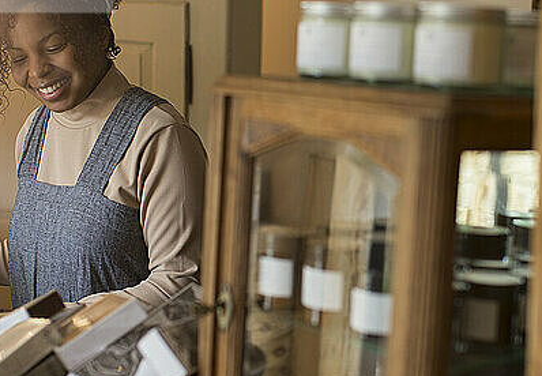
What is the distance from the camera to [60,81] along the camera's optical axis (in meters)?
1.90

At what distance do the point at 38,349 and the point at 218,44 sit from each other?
1713mm

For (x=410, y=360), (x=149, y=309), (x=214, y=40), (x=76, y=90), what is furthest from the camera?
(x=214, y=40)

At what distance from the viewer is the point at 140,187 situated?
6.00ft

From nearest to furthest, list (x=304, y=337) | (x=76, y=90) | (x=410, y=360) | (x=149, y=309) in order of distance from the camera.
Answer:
1. (x=410, y=360)
2. (x=304, y=337)
3. (x=149, y=309)
4. (x=76, y=90)

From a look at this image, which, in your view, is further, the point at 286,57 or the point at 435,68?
the point at 286,57

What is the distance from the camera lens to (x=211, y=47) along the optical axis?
110 inches

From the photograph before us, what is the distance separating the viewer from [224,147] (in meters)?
1.08

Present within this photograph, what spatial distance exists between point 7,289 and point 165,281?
210 centimetres

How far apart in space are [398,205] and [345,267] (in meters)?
0.14

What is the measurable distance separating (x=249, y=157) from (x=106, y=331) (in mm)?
283

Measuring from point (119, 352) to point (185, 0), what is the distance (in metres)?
1.80

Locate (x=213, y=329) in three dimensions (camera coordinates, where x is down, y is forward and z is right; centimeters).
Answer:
(16, 111, -6)

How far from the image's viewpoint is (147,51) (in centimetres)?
295

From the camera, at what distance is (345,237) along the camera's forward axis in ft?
3.34

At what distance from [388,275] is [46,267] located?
3.93ft

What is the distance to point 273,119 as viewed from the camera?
40.6 inches

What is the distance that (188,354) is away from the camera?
1.16 m

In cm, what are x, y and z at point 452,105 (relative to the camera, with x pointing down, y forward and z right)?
(-7, 86, 16)

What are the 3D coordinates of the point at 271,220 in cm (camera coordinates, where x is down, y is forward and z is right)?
(3, 107, 0)

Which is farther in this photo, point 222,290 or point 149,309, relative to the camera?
point 149,309

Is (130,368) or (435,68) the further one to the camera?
(130,368)

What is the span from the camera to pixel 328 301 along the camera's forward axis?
3.43 feet
